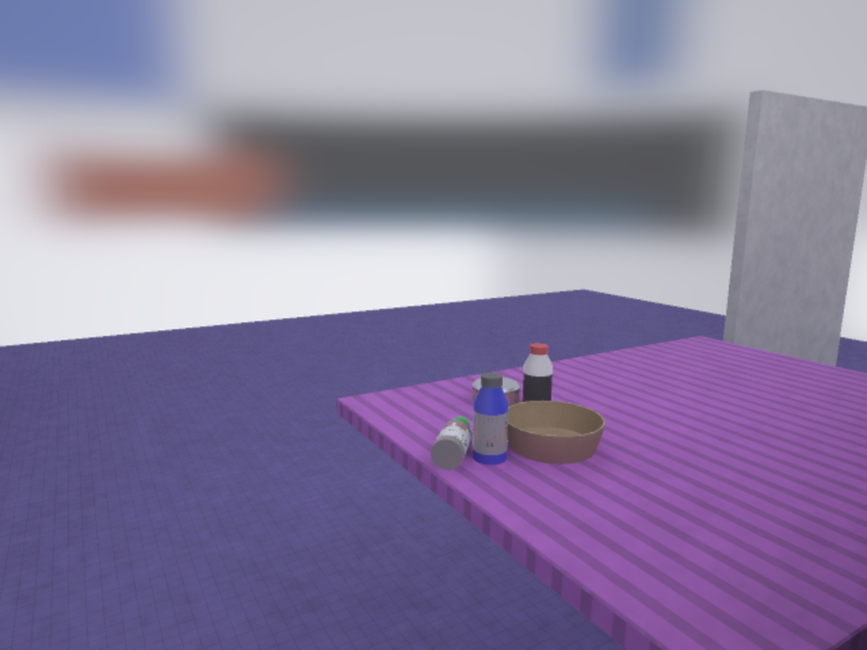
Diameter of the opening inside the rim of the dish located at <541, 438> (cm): 14.3 centimetres
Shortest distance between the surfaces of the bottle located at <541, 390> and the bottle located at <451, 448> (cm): 15.8 centimetres
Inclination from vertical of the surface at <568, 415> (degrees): 14°
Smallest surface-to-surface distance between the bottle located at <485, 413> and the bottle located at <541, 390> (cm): 17.1 centimetres
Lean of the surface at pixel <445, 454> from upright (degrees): 0°
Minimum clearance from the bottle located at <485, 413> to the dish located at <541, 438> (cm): 0.7 centimetres
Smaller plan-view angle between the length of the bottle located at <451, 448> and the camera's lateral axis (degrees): 77°
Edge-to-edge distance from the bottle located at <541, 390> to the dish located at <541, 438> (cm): 5.4 centimetres
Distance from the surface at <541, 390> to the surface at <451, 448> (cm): 26.5 centimetres
